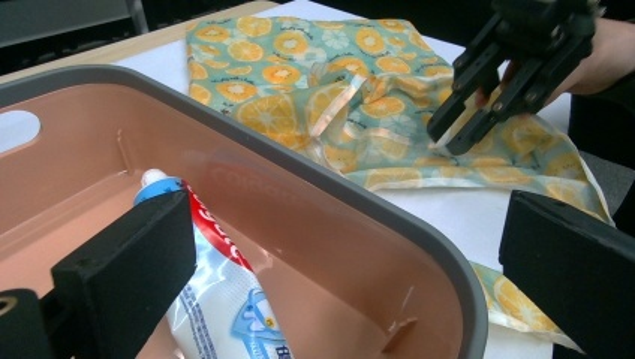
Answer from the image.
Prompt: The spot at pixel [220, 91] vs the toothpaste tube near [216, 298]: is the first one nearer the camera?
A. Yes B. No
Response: B

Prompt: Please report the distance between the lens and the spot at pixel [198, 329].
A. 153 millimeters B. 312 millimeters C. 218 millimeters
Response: A

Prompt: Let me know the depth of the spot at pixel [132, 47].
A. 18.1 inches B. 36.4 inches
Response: A

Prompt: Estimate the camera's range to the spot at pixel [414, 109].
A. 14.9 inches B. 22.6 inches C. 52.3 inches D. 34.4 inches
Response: A

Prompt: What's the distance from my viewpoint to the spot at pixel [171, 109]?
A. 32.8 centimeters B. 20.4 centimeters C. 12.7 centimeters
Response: B

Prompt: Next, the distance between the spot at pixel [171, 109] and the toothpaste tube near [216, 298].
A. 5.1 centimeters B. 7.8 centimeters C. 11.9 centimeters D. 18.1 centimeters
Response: C

